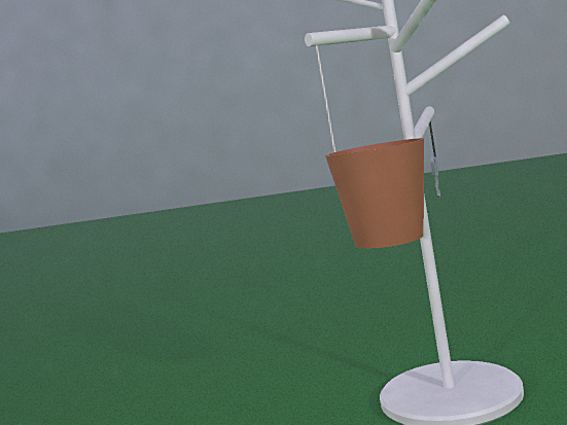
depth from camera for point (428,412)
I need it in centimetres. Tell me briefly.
Relative to the camera, point (428,412) sits at a depth of 69.1 centimetres.
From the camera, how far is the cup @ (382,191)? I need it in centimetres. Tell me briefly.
The camera sees the cup @ (382,191) at a depth of 59.7 centimetres.
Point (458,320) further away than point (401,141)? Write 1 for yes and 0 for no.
1
